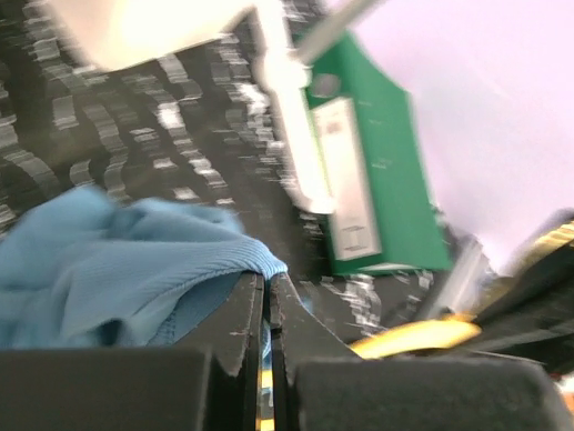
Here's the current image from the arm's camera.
| farther target (pixel (543, 177), pixel (144, 274)) | pixel (543, 177) |
| range to pixel (136, 183) | 373mm |
| 3D dist pixel (136, 183) to pixel (566, 330) | 327mm |
